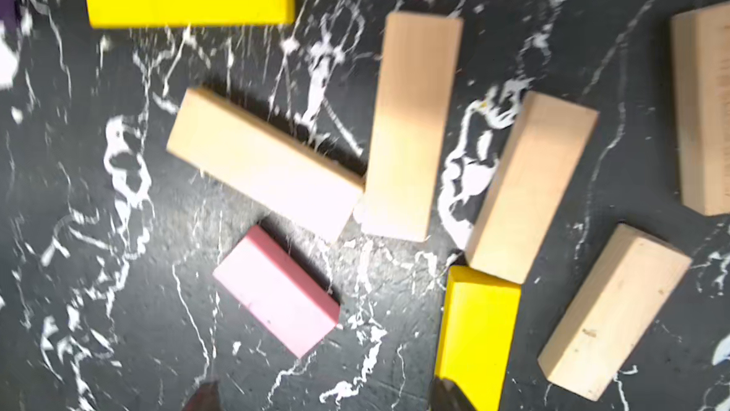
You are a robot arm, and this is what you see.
i need the depth for the tan block located at [410, 123]
Report lengths in m.
=> Approximately 0.174m.
Looking at the picture, what's the actual width of the tan block located at [410, 123] (m)?
=> Approximately 0.030m.
